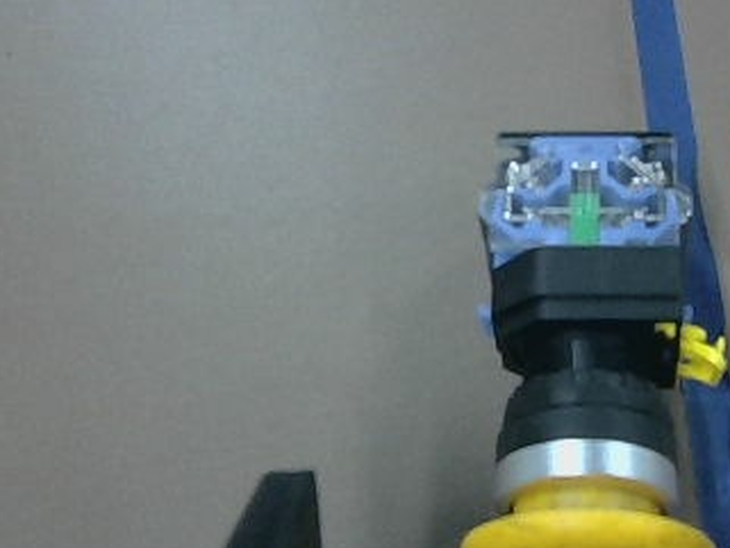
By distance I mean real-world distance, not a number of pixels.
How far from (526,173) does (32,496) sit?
0.107 m

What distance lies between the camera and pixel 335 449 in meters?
0.198

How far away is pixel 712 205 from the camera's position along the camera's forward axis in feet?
0.682

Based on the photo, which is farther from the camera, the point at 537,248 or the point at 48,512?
the point at 48,512

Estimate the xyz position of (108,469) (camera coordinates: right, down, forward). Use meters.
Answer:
(-0.046, 0.036, 0.206)

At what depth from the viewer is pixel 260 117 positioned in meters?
0.240

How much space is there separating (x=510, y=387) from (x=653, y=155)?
0.166 ft

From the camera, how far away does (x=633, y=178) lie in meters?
0.184

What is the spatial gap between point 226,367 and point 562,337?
7.1cm

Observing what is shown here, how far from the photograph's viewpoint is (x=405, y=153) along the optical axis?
22.8 centimetres

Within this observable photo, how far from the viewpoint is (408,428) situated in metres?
0.198

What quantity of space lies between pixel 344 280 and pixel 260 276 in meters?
0.017

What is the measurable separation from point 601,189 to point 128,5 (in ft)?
0.447

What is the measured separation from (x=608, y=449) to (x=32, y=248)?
13.3 cm

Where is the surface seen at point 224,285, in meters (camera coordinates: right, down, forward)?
(-0.028, 0.002, 0.220)

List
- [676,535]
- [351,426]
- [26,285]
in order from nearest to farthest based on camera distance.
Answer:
[676,535], [351,426], [26,285]

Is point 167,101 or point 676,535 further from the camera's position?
point 167,101

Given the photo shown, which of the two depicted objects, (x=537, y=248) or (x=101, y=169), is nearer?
(x=537, y=248)

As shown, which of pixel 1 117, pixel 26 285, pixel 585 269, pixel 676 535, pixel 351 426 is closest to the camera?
pixel 676 535

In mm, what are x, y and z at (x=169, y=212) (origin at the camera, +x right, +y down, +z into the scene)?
(-40, -13, 232)

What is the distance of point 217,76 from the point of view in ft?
0.813

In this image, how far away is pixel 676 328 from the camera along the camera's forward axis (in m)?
0.170

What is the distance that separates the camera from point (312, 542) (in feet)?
0.482
